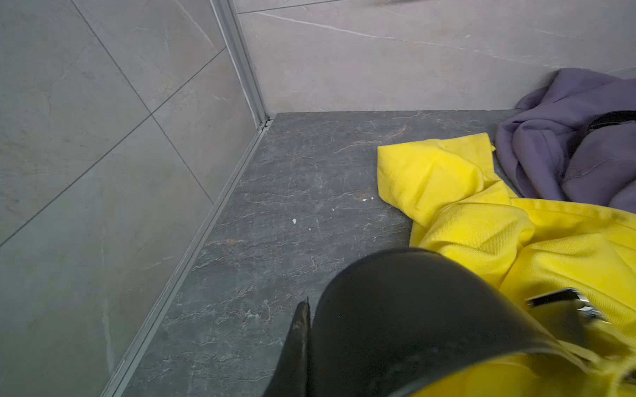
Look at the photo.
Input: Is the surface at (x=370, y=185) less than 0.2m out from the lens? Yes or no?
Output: no
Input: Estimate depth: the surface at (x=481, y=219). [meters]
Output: 0.29m
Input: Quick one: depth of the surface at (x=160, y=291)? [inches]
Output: 17in
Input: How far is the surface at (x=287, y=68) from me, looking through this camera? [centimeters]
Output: 58cm
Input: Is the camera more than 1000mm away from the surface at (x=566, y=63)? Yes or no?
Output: no
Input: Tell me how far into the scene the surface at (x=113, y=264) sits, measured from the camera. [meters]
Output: 0.35m
